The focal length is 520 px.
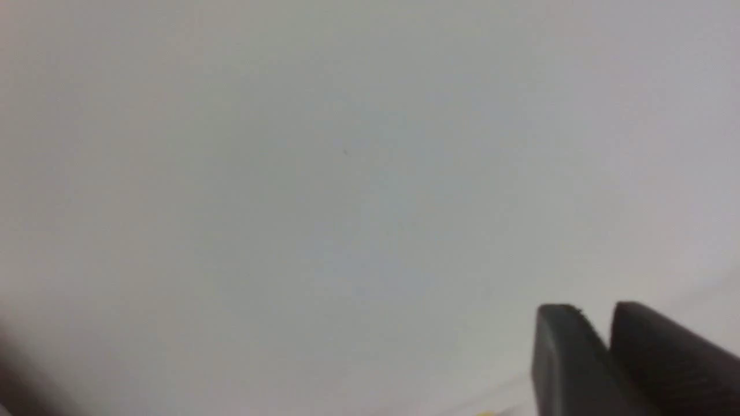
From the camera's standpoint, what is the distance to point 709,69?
17.68 inches

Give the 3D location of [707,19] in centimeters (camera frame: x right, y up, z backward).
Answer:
(28.1, 16.0, -43.5)

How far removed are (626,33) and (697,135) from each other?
0.377 ft

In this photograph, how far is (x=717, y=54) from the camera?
1.457 ft

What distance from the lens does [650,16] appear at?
1.441 feet

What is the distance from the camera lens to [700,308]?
0.532 m

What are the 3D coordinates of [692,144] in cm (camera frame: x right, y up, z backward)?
(29.1, 6.1, -47.4)

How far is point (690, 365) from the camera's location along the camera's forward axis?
87mm

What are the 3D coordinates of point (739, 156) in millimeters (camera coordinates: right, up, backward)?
(333, 51, -473)

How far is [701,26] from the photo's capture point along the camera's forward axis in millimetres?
437

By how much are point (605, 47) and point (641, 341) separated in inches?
16.39

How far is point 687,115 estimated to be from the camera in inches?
18.33

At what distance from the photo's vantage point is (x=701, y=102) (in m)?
0.460

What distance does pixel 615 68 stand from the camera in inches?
18.04
